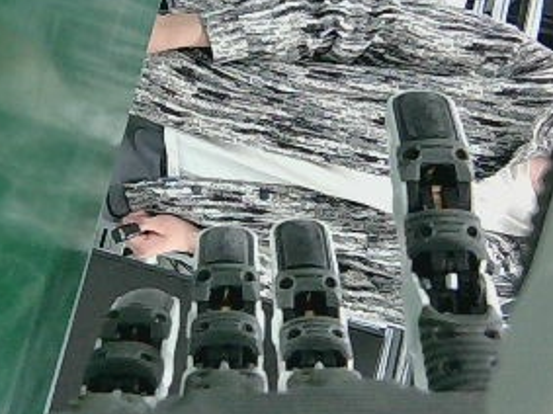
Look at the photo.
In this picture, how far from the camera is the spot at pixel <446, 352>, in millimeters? 244 millimeters.
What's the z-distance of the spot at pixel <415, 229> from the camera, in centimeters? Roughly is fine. Roughly 24 centimeters from the viewpoint.
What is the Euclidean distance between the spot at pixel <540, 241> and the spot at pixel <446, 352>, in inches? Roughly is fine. Looks like 4 inches.
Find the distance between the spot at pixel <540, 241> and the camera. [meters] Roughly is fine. 0.14 meters.
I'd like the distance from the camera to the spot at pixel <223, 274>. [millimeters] 277 millimeters from the camera.
